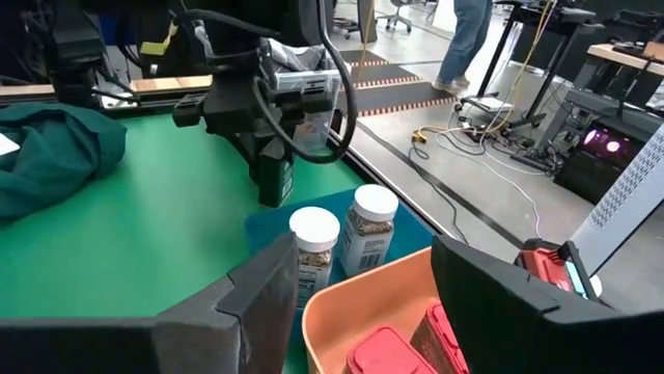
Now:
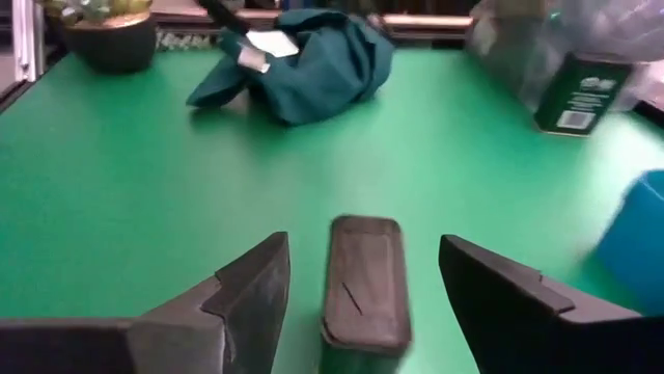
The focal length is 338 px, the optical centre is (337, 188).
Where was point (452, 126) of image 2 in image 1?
[181, 186]
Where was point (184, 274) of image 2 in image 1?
out of view
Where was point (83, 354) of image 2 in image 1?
on the gripper
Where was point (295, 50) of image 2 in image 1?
[16, 146]
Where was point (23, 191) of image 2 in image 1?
out of view
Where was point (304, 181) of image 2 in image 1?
[21, 269]
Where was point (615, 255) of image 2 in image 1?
hidden
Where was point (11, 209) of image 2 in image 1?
out of view
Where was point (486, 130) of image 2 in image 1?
[208, 185]
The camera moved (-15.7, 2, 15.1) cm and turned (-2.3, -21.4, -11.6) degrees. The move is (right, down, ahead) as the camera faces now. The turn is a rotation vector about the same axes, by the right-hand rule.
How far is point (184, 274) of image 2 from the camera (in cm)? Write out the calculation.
In image 1: out of view, so can't triangulate
Depth ≈ 21.2 cm
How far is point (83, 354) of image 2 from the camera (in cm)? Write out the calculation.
In image 1: it moves with the camera, so can't triangulate
Depth ≈ 3.6 cm
